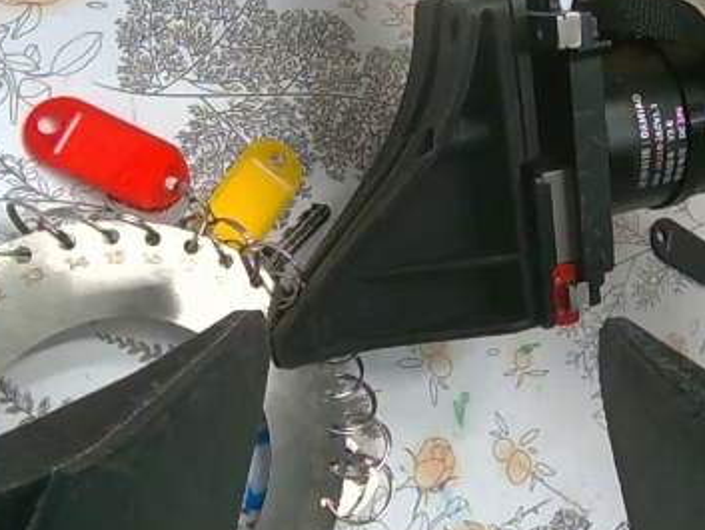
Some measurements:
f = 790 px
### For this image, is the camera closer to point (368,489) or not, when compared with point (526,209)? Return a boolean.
False

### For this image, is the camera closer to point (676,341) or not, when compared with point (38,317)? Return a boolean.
False

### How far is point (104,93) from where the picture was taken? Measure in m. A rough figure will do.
0.25 m

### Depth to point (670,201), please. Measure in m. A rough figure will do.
0.24 m

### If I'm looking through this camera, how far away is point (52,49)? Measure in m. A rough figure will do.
0.25 m

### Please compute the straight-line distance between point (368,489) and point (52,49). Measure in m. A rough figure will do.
0.17 m

